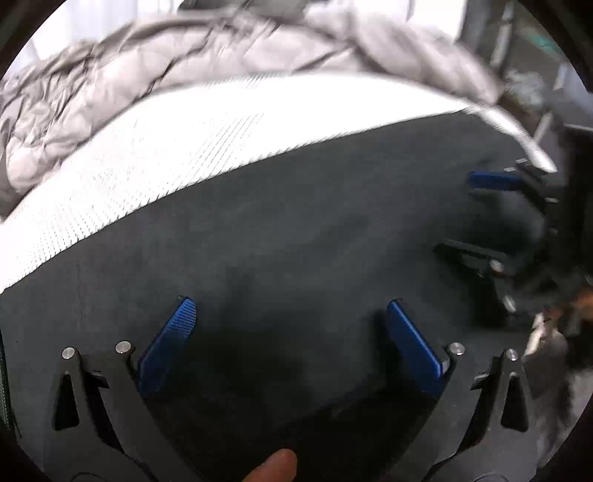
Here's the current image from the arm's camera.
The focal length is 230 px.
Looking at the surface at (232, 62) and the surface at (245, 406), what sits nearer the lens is the surface at (245, 406).
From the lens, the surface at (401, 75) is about eighteen inches away.
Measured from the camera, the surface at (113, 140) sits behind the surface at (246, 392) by seven inches.
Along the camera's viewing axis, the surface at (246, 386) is four inches out.
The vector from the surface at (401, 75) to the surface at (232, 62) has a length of seventeen inches.
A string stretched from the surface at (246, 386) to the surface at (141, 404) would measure three inches.
